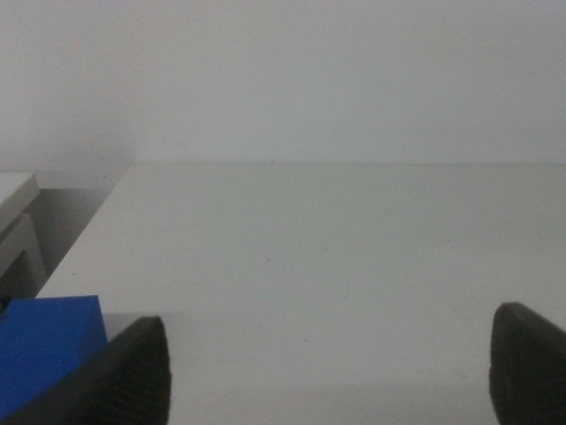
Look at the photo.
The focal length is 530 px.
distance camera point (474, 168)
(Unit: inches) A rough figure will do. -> 25 inches.
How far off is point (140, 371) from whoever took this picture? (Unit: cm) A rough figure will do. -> 10 centimetres.
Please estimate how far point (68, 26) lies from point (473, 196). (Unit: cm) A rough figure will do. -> 47 centimetres.
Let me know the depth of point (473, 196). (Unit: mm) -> 563 millimetres.
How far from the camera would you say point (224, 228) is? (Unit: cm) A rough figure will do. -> 52 centimetres.
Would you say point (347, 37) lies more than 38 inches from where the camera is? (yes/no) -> No.
